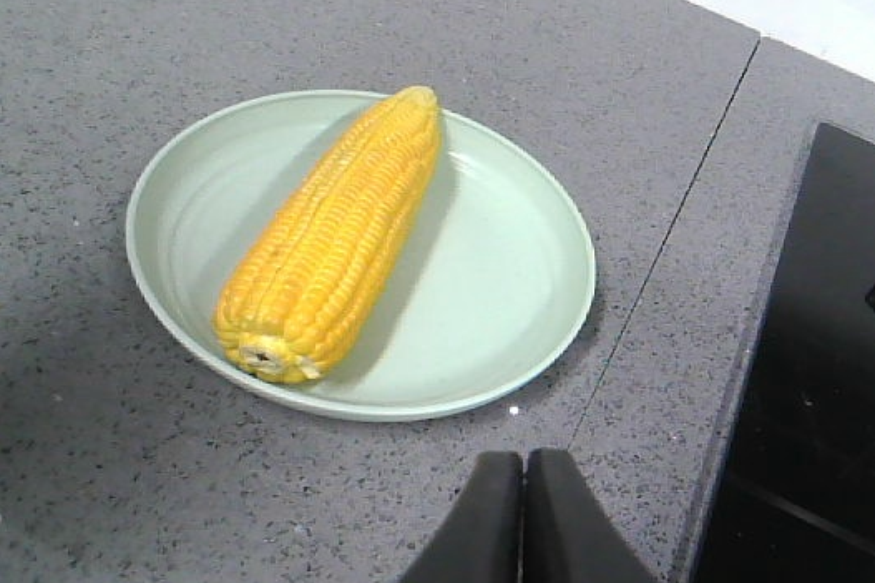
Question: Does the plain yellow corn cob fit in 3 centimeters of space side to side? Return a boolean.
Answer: False

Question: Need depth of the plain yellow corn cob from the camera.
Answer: Around 29.6 centimeters.

